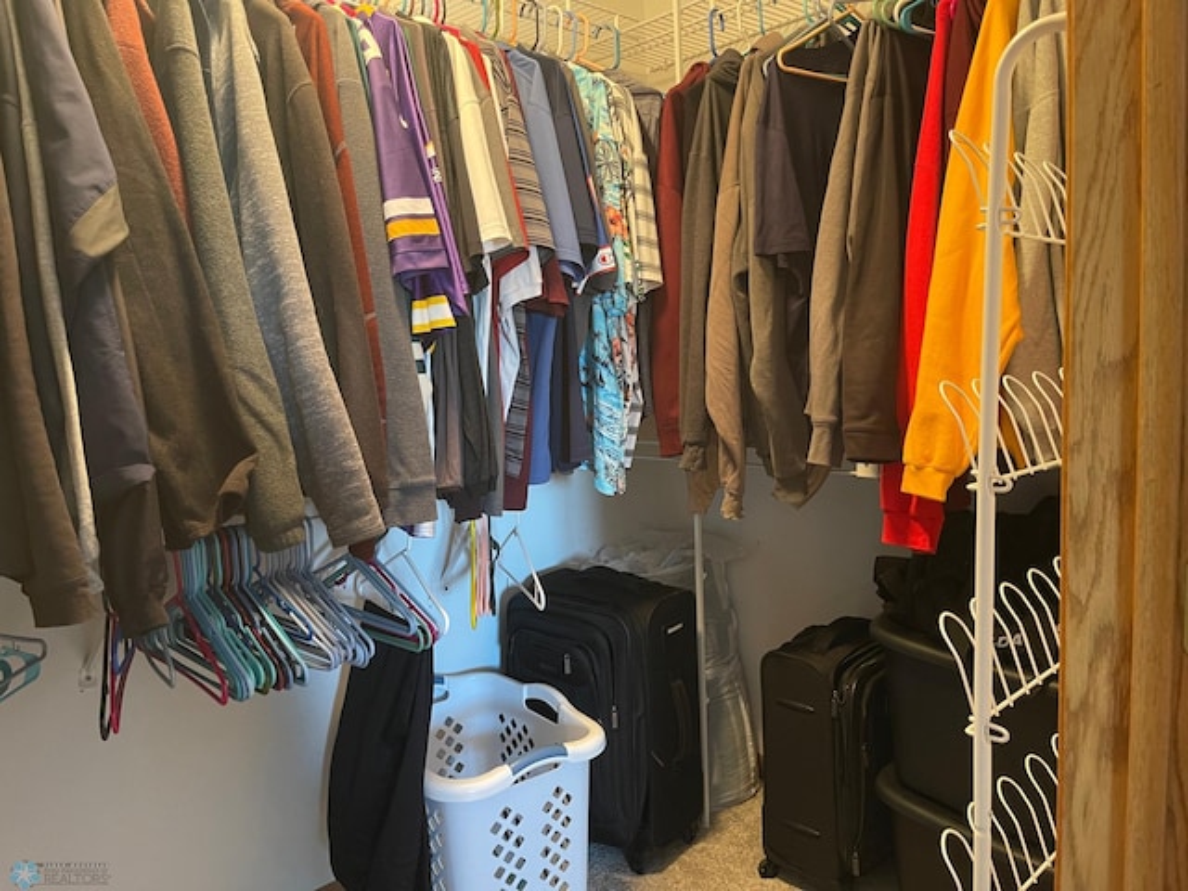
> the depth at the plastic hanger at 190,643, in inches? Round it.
The camera is separated from the plastic hanger at 190,643 by 72 inches.
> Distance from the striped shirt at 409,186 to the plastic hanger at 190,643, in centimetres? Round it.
The 3D distance between the plastic hanger at 190,643 and the striped shirt at 409,186 comes to 84 centimetres.
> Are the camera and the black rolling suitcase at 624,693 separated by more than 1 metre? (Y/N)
Y.
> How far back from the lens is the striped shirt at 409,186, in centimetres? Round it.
From where the picture was taken, the striped shirt at 409,186 is about 183 centimetres away.
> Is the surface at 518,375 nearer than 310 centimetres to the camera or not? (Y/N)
Y.
